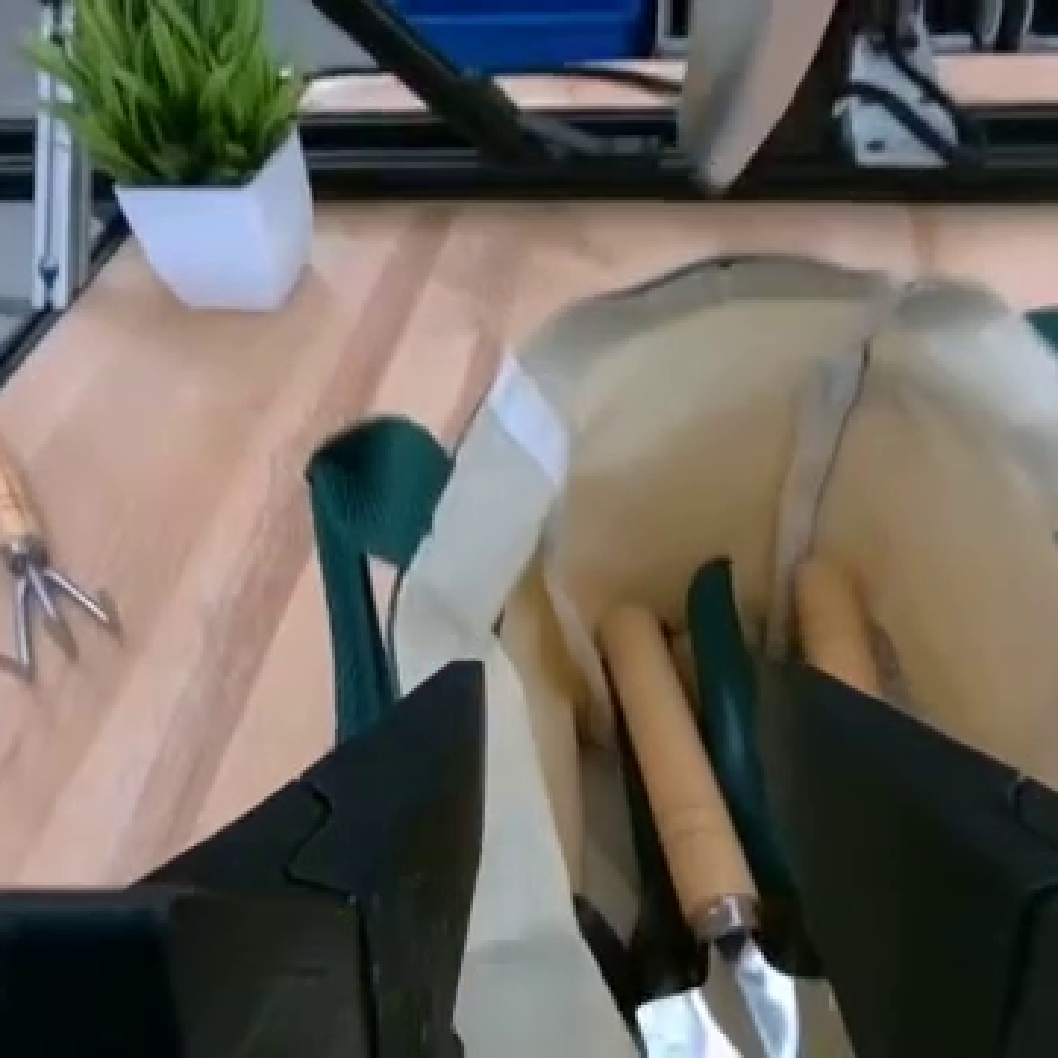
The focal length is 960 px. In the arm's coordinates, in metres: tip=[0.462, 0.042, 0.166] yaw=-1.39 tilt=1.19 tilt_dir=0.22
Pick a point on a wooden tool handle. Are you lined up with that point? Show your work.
Wooden tool handle: at (703, 850)
Spot straight below the gripper: below the picture
Error right in the picture ≈ 0.019 m
Error up in the picture ≈ 0.043 m
Picture right, in the arm's axes = (cos(yaw), sin(yaw)) = (cos(-1.39), sin(-1.39)) = (0.180, -0.984)
Picture up, in the arm's axes = (-sin(yaw), cos(yaw)) = (0.984, 0.180)
Move = error right × picture right + error up × picture up = 0.019 × (0.180, -0.984) + 0.043 × (0.984, 0.180) = (0.046, -0.011) m
New position = tip + move = (0.462, 0.042) + (0.046, -0.011) = (0.508, 0.031) m
Length of the move = √(0.046² + (-0.011)²) = 0.047 m
Lined up (within 0.02 m)? 0.047 ≥ 0.02, so no
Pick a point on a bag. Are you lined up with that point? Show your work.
Bag: at (762, 412)
Spot straight below the gripper: below the picture
Error right in the picture ≈ 0.040 m
Error up in the picture ≈ 0.117 m
Picture right, in the arm's axes = (cos(yaw), sin(yaw)) = (cos(-1.39), sin(-1.39)) = (0.180, -0.984)
Picture up, in the arm's axes = (-sin(yaw), cos(yaw)) = (0.984, 0.180)
Move = error right × picture right + error up × picture up = 0.040 × (0.180, -0.984) + 0.117 × (0.984, 0.180) = (0.122, -0.018) m
New position = tip + move = (0.462, 0.042) + (0.122, -0.018) = (0.584, 0.024) m
Length of the move = √(0.122² + (-0.018)²) = 0.123 m
Lined up (within 0.02 m)? 0.123 ≥ 0.02, so no
